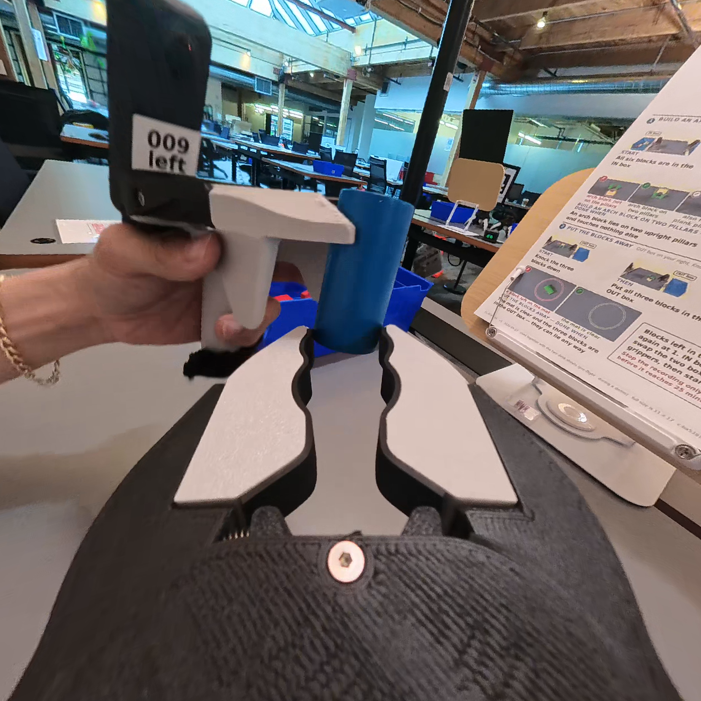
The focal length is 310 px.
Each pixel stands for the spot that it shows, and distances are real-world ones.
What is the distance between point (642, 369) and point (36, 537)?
50.4cm

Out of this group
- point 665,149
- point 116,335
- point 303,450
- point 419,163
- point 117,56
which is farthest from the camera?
point 419,163

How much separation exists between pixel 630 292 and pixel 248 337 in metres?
0.371

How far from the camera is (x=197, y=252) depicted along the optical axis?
5.08 inches

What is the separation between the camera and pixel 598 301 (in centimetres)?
32.9

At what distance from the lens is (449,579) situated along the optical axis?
48 mm

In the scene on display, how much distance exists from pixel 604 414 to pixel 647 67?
793.4 centimetres

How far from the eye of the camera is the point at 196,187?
113mm

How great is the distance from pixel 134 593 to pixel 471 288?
1.471ft

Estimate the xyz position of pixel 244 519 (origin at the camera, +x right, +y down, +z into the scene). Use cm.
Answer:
(-2.2, 3.5, 6.4)

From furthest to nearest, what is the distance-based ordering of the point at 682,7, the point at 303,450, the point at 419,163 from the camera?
the point at 682,7 → the point at 419,163 → the point at 303,450

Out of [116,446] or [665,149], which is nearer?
[116,446]

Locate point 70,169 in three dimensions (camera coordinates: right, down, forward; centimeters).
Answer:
(-105.8, -68.2, 113.0)

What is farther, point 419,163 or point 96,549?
point 419,163

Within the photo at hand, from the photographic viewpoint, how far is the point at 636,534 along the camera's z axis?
0.301m

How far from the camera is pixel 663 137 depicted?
12.94 inches

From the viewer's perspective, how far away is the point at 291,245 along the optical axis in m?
0.179

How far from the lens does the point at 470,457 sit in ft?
0.236

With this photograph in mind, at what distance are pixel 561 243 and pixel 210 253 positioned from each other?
0.400m

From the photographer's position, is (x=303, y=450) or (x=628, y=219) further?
(x=628, y=219)

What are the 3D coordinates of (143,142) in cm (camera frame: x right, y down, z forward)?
(-11.5, -11.5, 16.6)

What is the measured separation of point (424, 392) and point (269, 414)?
0.147 ft

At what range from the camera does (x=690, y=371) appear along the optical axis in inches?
10.70
